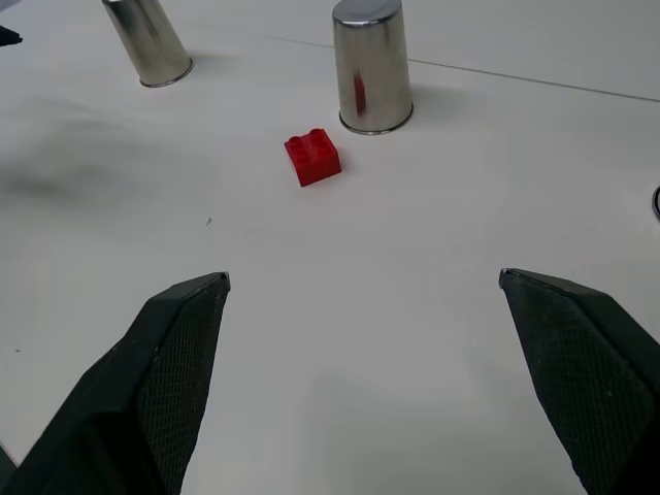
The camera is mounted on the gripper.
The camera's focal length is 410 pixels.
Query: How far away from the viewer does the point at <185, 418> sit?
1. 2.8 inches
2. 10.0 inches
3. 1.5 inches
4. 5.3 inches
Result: 1.
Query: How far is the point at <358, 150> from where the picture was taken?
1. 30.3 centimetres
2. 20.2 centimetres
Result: 1.
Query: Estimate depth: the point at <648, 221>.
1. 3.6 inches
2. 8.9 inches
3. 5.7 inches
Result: 2.
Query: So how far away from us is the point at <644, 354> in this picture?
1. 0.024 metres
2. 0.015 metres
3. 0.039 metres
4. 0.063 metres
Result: 4.
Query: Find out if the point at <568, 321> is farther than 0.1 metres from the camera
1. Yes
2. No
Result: 2.
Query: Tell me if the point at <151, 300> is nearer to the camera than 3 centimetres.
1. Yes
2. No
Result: 2.
